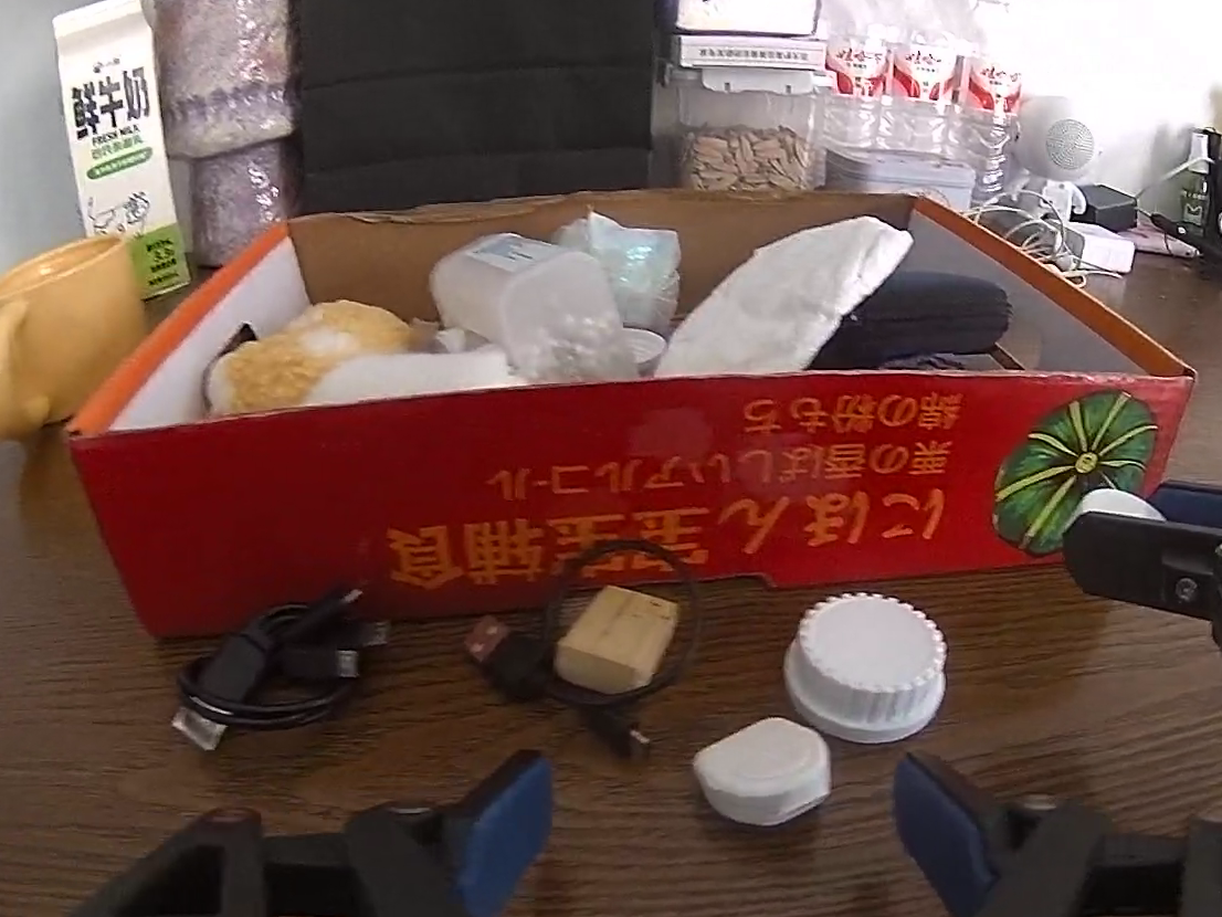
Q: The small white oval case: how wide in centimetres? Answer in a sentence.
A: It's about 2.9 centimeters across.
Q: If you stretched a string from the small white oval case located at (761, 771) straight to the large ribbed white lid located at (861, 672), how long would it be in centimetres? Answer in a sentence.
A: I'd say 3.8 centimeters.
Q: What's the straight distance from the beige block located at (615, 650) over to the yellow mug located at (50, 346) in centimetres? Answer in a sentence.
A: My estimate is 34.8 centimeters.
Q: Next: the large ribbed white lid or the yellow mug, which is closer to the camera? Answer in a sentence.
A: The nearer one is the large ribbed white lid.
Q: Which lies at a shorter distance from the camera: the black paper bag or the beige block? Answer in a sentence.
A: The beige block is nearer the lens.
